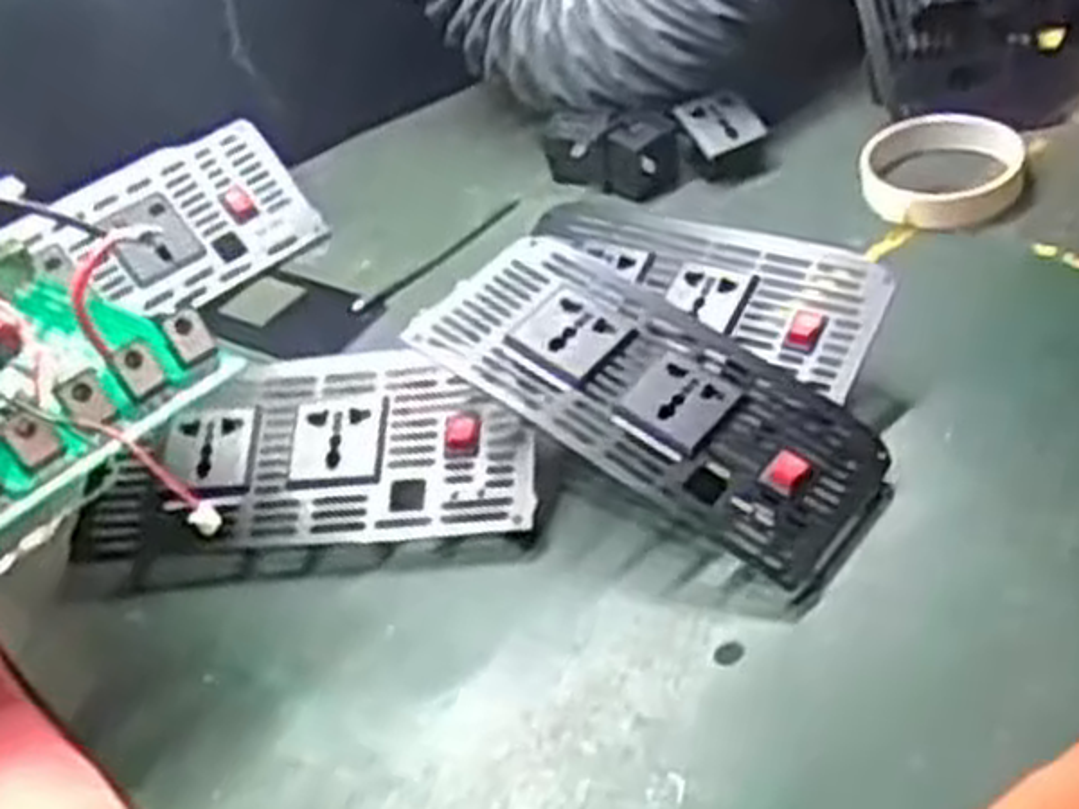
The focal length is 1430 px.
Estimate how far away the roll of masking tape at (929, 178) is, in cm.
75.4
